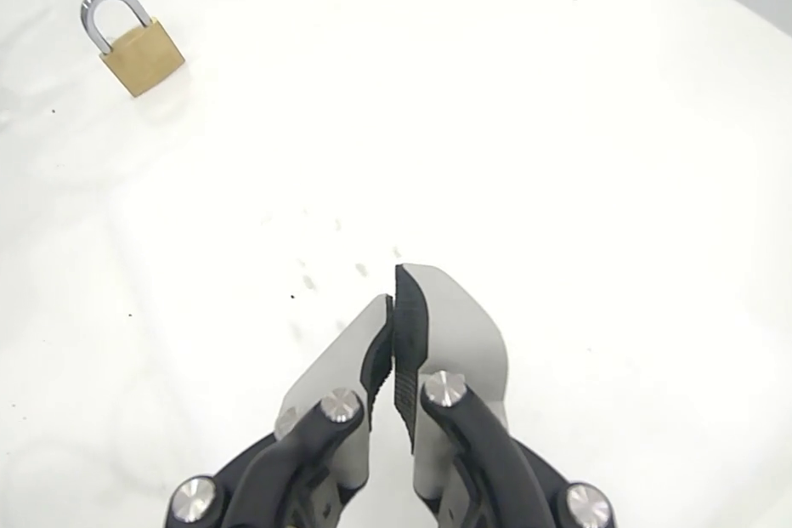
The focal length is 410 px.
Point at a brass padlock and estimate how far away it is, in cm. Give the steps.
Position in the image: (143, 55)
Edge pixels: (101, 56), (150, 17)
Span in pixels = √((150 − 101)² + (56 − 17)²) = 63 px
True span ≈ 4.1 cm
Depth = focal length × true span ÷ span in pixels = 410 × 4.1 ÷ 63 = 26.7 cm
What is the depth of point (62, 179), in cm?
26.7
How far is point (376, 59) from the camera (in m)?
0.25
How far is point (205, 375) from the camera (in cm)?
19.8
